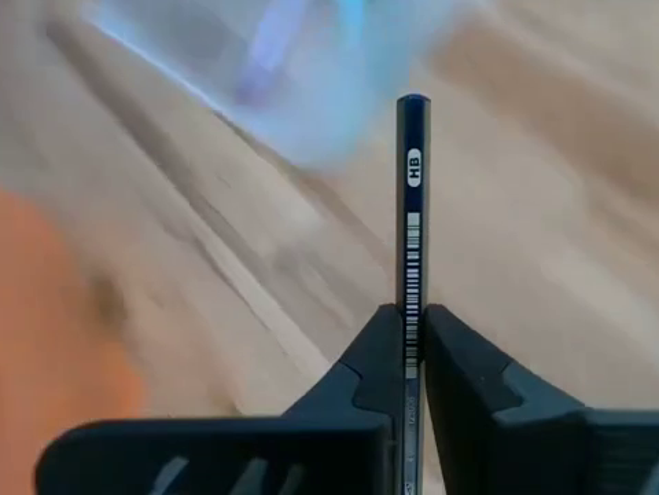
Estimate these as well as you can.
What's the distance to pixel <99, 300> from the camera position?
250 millimeters
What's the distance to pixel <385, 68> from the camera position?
226 millimeters
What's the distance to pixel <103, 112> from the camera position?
294 millimeters
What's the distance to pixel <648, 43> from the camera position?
180 millimeters
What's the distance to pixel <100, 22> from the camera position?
323 millimeters
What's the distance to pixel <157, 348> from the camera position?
227 millimeters
